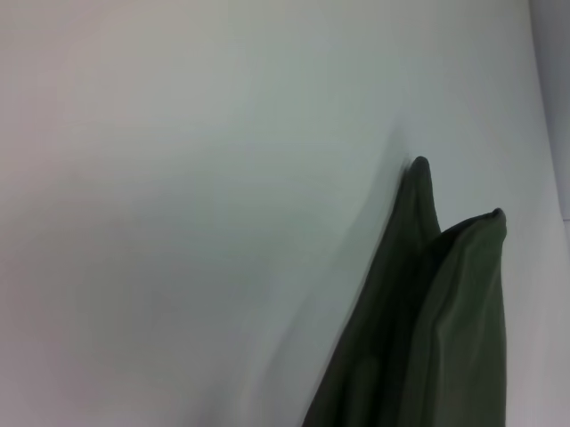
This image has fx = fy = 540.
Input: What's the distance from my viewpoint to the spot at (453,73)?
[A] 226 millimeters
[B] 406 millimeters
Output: [B]
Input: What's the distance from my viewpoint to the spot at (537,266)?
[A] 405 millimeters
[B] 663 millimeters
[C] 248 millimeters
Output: [B]
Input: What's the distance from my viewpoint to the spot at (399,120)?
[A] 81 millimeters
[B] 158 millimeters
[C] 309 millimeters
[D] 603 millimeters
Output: [C]
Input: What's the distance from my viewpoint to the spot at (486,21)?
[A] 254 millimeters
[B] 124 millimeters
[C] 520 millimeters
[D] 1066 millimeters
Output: [C]
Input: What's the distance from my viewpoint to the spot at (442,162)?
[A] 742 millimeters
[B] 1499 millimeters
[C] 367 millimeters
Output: [C]
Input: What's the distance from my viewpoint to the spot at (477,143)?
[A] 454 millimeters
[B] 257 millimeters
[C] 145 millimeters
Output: [A]
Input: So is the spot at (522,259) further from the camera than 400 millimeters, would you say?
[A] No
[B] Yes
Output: [B]
